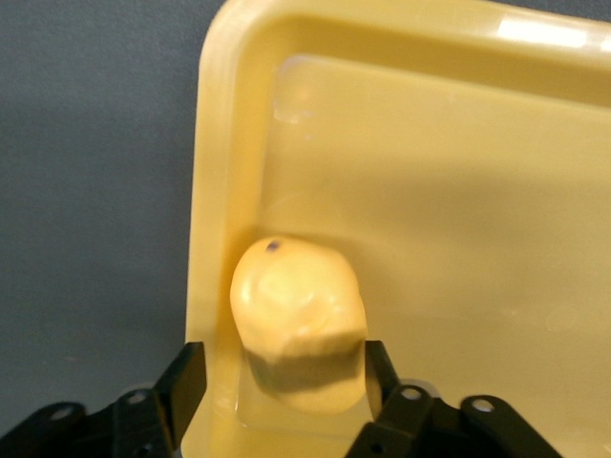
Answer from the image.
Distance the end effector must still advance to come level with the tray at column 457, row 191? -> 0.8 inches
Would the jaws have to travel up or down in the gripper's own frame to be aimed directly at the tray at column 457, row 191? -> up
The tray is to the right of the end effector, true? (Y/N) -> Y
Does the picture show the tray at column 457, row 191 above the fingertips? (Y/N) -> Y
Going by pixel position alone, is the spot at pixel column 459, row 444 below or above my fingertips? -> below
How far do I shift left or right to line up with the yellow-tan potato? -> 0.2 inches right
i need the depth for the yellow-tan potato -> 5.8 inches
